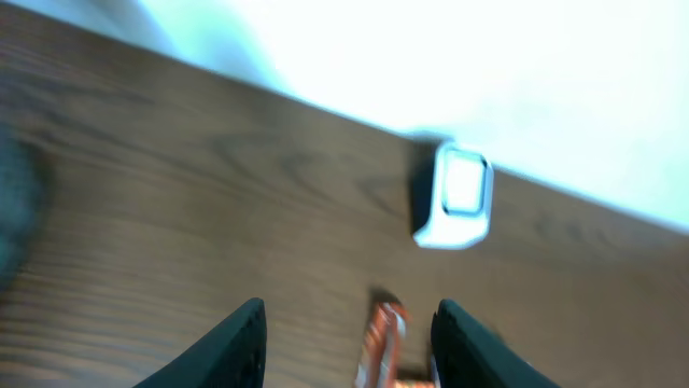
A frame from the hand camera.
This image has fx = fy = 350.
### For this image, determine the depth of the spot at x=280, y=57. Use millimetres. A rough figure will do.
413

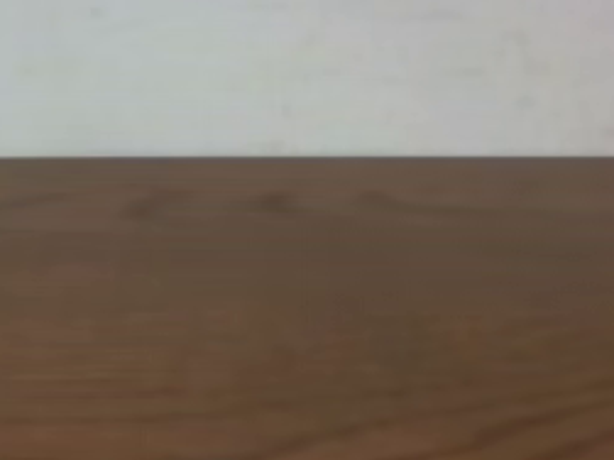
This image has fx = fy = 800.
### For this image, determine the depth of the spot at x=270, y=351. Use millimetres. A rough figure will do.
404

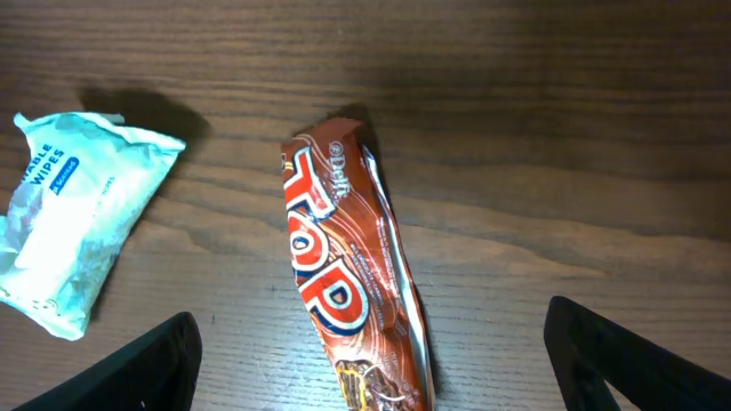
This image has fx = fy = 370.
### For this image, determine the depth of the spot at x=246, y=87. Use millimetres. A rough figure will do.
198

